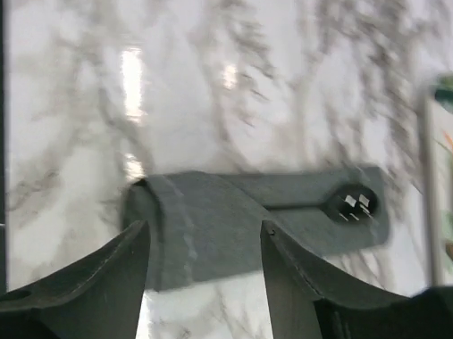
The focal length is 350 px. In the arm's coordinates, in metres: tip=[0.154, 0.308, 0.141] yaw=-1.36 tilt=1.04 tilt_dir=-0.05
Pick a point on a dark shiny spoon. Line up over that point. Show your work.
Dark shiny spoon: pixel (354, 203)
Going straight down, the gripper lands at: (136, 227)
Offset right in the picture ≈ 0.196 m
Offset up in the picture ≈ 0.021 m
Picture right, in the arm's axes = (cos(yaw), sin(yaw)) = (cos(-1.36), sin(-1.36)) = (0.209, -0.978)
Picture up, in the arm's axes = (-sin(yaw), cos(yaw)) = (0.978, 0.209)
Move = offset right * picture right + offset up * picture up = 0.196 * (0.209, -0.978) + 0.021 * (0.978, 0.209) = (0.062, -0.187) m
Goal = tip + move = (0.154, 0.308) + (0.062, -0.187) = (0.216, 0.121) m
Distance to move = sqrt(0.062^2 + (-0.187)^2) = 0.197 m
Lined up before moving (within 0.02 m)? 0.197 >= 0.02, so no
